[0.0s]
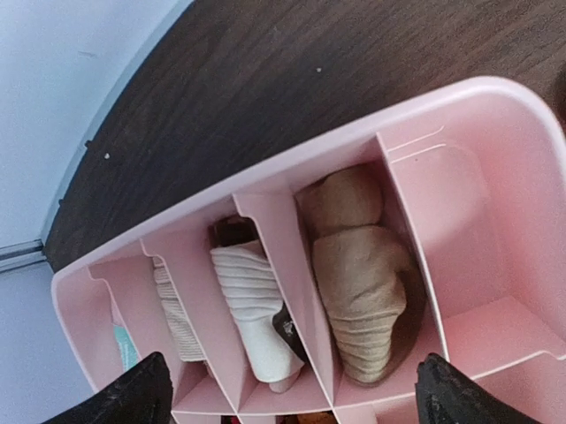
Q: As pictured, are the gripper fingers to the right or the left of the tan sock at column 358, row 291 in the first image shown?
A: left
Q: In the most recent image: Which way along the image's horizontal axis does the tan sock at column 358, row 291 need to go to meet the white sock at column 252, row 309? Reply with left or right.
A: left
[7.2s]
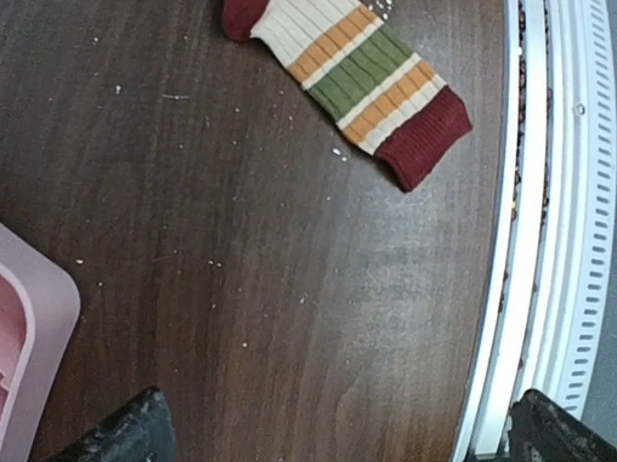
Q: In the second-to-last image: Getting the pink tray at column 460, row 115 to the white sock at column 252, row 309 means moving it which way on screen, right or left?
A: left
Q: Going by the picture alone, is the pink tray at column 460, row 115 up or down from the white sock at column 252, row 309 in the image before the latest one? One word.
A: up
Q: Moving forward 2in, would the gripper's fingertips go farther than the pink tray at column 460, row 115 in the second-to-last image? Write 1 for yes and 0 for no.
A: 1
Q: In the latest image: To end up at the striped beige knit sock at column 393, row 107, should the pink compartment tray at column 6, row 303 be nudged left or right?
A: right
